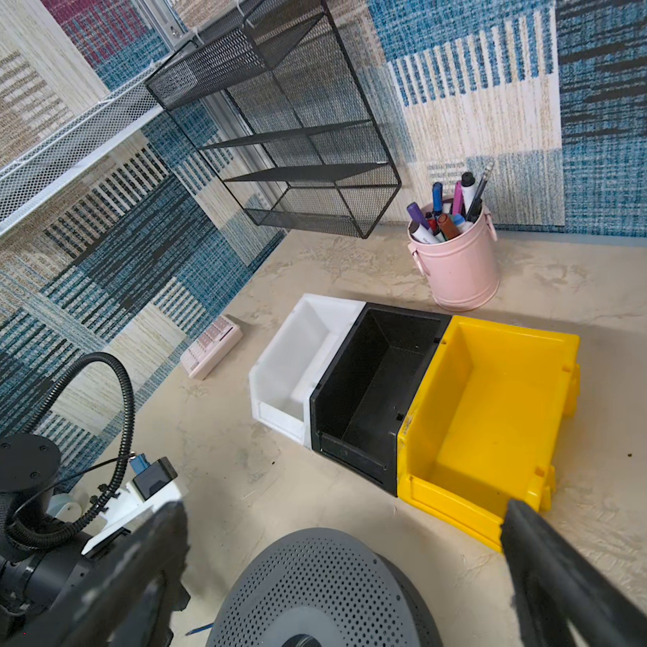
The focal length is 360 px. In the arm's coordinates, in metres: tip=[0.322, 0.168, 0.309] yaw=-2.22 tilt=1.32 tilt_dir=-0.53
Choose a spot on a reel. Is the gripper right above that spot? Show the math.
Reel: at (325, 588)
Where the gripper would land: below the picture
Error right in the picture ≈ -0.126 m
Error up in the picture ≈ 0.046 m
Picture right, in the arm's axes = (cos(yaw), sin(yaw)) = (cos(-2.22), sin(-2.22)) = (-0.605, -0.797)
Picture up, in the arm's axes = (-sin(yaw), cos(yaw)) = (0.797, -0.605)
Move = error right × picture right + error up × picture up = -0.126 × (-0.605, -0.797) + 0.046 × (0.797, -0.605) = (0.113, 0.073) m
Target = tip + move = (0.322, 0.168) + (0.113, 0.073) = (0.435, 0.241) m
Length of the move = √(0.113² + 0.073²) = 0.135 m
Lined up (within 0.02 m)? 0.135 ≥ 0.02, so no
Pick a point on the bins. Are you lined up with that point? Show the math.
Bins: at (392, 386)
Where the gripper would land: below the picture
Error right in the picture ≈ -0.061 m
Error up in the picture ≈ 0.259 m
Picture right, in the arm's axes = (cos(yaw), sin(yaw)) = (cos(-2.22), sin(-2.22)) = (-0.605, -0.797)
Picture up, in the arm's axes = (-sin(yaw), cos(yaw)) = (0.797, -0.605)
Move = error right × picture right + error up × picture up = -0.061 × (-0.605, -0.797) + 0.259 × (0.797, -0.605) = (0.243, -0.108) m
Target = tip + move = (0.322, 0.168) + (0.243, -0.108) = (0.565, 0.060) m
Length of the move = √(0.243² + (-0.108)²) = 0.266 m
Lined up (within 0.02 m)? 0.266 ≥ 0.02, so no
